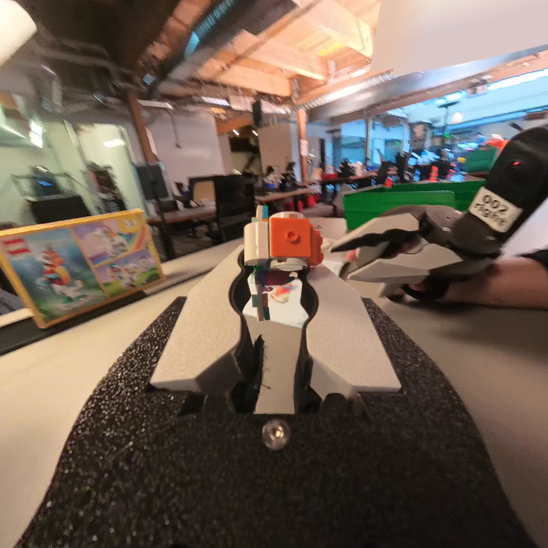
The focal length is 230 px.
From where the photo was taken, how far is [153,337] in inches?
2.98

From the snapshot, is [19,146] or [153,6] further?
[19,146]

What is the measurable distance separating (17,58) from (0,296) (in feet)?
12.057

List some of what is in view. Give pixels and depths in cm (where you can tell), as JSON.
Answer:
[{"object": "green bin", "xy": [397, 201]}, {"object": "lego set box", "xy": [80, 264], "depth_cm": 36.0}]

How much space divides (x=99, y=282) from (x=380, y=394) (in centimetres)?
45.2

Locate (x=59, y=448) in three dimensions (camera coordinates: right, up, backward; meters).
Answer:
(-0.161, -0.131, -0.173)

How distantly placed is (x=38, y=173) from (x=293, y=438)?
673.7 centimetres

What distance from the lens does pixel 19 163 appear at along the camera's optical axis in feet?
14.249

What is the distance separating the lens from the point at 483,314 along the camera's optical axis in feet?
0.849

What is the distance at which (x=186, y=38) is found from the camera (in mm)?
3059

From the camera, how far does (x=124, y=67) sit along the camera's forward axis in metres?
3.836

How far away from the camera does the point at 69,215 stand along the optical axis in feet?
8.181

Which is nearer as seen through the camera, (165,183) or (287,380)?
(287,380)

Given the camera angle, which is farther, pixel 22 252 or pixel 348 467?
pixel 22 252

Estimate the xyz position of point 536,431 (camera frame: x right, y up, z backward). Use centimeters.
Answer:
(16.7, -10.1, -14.7)

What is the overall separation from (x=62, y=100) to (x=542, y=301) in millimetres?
6301

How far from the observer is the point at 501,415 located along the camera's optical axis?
158 millimetres

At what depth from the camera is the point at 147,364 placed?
68 millimetres
